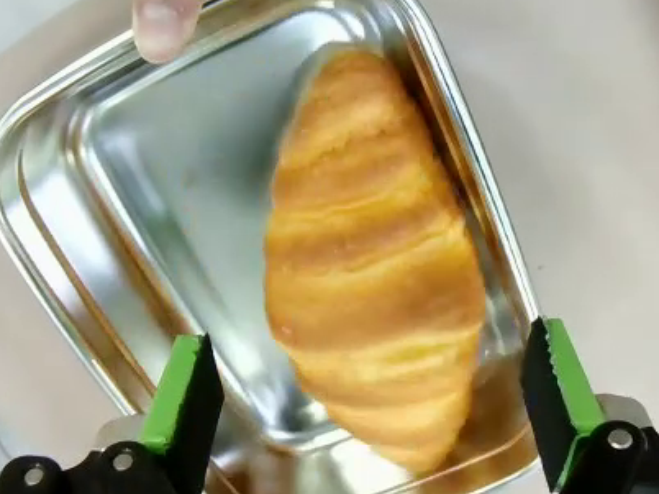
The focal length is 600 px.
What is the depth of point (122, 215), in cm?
20.2
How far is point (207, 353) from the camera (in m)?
0.135
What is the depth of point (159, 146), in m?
0.196
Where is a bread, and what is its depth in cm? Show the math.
Pixel: (372, 273)
Endpoints: (266, 260), (476, 260)
Apparent size = 476 − 266 = 210 px
Actual size ≈ 6.1 cm
Distance = focal length × actual size ÷ apparent size = 600 × 6.1 ÷ 210 = 17.4 cm
